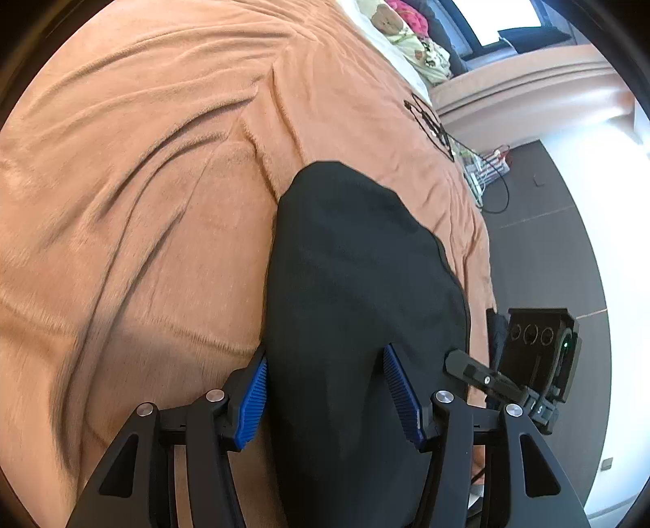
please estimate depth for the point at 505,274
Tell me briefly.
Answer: That's 125.1 centimeters.
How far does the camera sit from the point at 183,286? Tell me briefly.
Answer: Approximately 8.5 centimeters.
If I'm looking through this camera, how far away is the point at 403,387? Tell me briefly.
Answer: I'd say 8.2 centimeters.
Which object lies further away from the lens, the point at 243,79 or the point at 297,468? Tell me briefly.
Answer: The point at 243,79 is deeper.
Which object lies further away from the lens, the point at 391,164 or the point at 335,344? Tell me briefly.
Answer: The point at 391,164.
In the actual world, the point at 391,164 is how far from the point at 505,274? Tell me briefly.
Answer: Around 143.4 centimeters.
